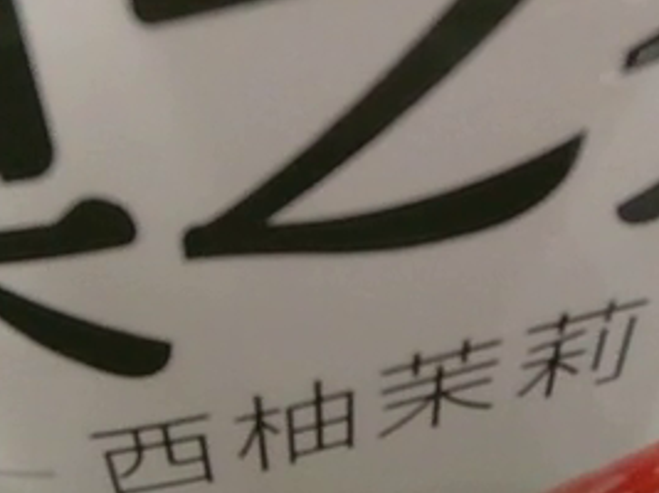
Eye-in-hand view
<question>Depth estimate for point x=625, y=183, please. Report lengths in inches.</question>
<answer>~2.2 inches.</answer>
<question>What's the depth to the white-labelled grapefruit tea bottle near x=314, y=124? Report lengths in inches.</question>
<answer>~2.0 inches.</answer>
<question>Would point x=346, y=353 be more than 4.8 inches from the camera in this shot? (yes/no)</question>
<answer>No.</answer>
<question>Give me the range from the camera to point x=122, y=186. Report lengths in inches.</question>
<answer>~2.1 inches.</answer>
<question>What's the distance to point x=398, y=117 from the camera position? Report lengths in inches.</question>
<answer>~2.0 inches.</answer>
